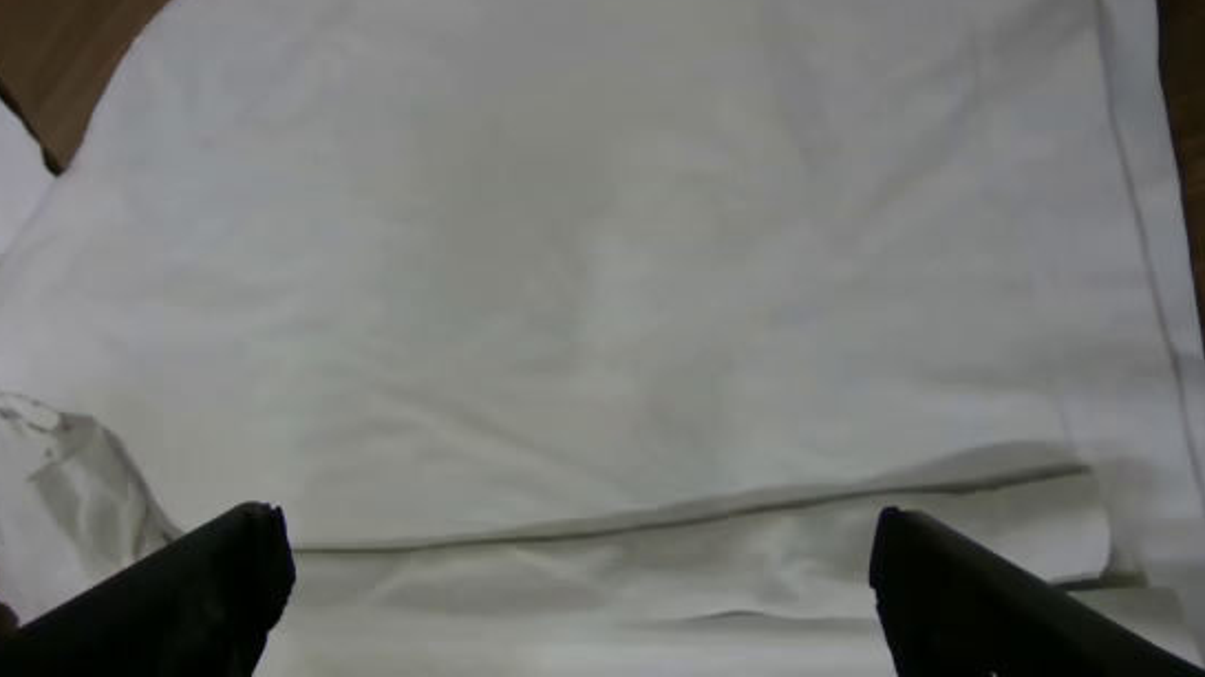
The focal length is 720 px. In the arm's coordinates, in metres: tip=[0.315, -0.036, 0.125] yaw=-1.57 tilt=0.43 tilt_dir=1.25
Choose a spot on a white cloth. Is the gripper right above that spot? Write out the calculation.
White cloth: at (614, 203)
Going straight down, the gripper lands at: (765, 274)
Gap right in the picture ≈ -0.049 m
Gap up in the picture ≈ 0.017 m
Picture right, in the arm's axes = (cos(yaw), sin(yaw)) = (cos(-1.57), sin(-1.57)) = (0.001, -1.000)
Picture up, in the arm's axes = (-sin(yaw), cos(yaw)) = (1.000, 0.001)
Move = gap right × picture right + gap up × picture up = -0.049 × (0.001, -1.000) + 0.017 × (1.000, 0.001) = (0.017, 0.049) m
Target = tip + move = (0.315, -0.036) + (0.017, 0.049) = (0.332, 0.013) m
Distance to move = √(0.017² + 0.049²) = 0.052 m
Lined up (within 0.02 m)? 0.052 ≥ 0.02, so no
